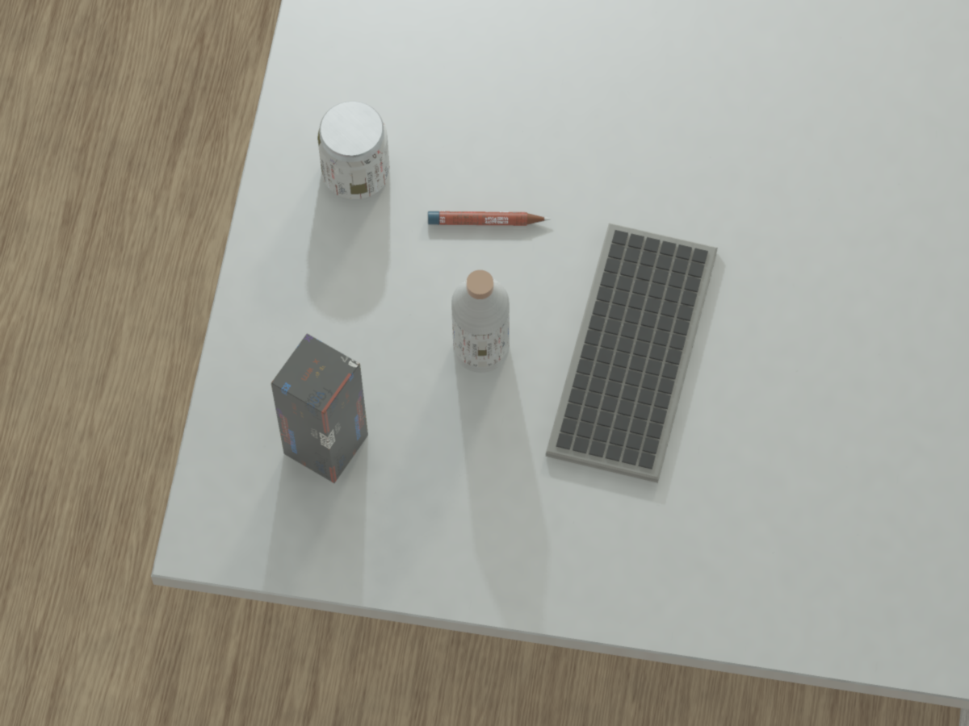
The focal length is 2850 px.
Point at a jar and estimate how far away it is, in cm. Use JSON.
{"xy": [354, 150], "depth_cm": 325.8}
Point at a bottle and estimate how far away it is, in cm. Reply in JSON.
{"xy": [480, 323], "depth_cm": 314.3}
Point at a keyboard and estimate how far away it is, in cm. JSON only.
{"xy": [632, 352], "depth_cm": 324.7}
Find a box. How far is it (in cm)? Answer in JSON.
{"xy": [320, 407], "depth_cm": 302.3}
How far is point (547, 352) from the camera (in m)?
3.263
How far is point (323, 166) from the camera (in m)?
3.311
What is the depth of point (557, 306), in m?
3.287
